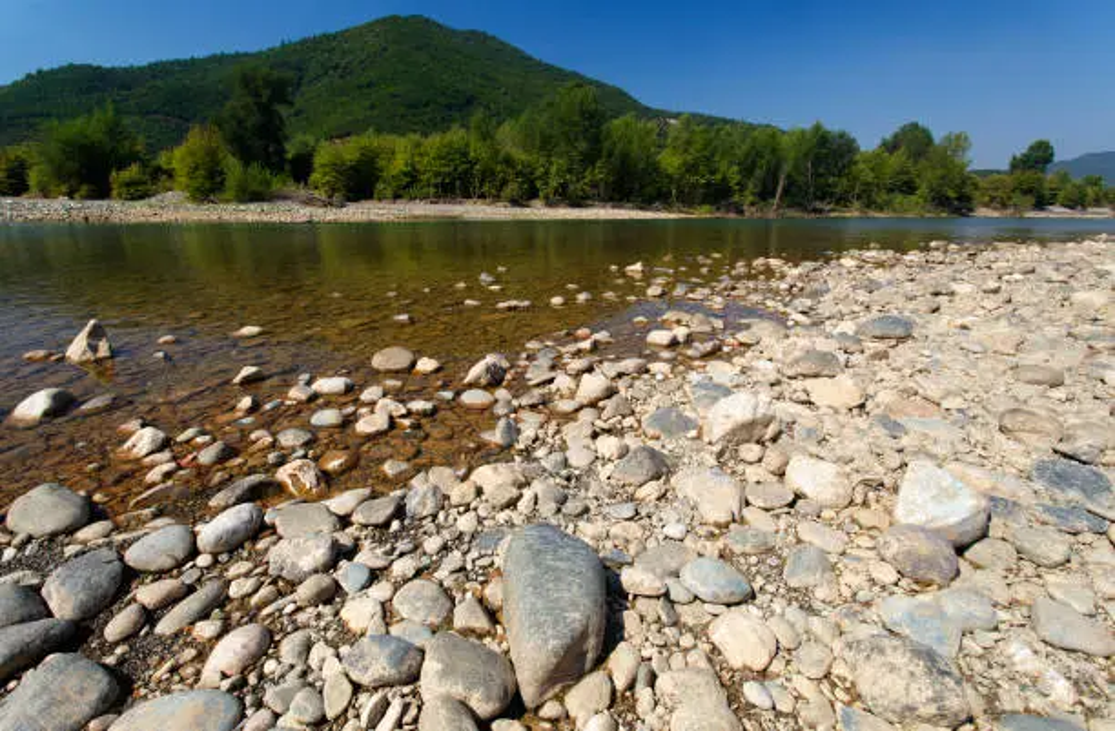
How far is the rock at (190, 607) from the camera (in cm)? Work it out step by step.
Opposite edges: (157, 635), (226, 583)
Physical size ≈ 44.6 cm
Size in pixels = √((226 − 157)² + (635 − 583)²) = 86 px
Focal length ≈ 460 px
Distance from the camera = focal length × physical size / size in pixels = 460 × 44.6 / 86 = 238.6 cm
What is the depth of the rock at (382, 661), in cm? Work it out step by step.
Opposite edges: (341, 661), (423, 654)
Physical size ≈ 35.9 cm
Size in pixels = √((423 − 341)² + (661 − 654)²) = 82 px
Distance from the camera = focal length × physical size / size in pixels = 460 × 35.9 / 82 = 201.4 cm
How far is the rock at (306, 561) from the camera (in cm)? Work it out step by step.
Opposite edges: (267, 565), (337, 553)
Physical size ≈ 40.9 cm
Size in pixels = √((337 − 267)² + (565 − 553)²) = 71 px
Distance from the camera = focal length × physical size / size in pixels = 460 × 40.9 / 71 = 265.0 cm
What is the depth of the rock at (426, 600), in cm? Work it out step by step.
Opposite edges: (391, 603), (453, 603)
Physical size ≈ 31.9 cm
Size in pixels = 453 − 391 = 62 px
Distance from the camera = focal length × physical size / size in pixels = 460 × 31.9 / 62 = 236.7 cm
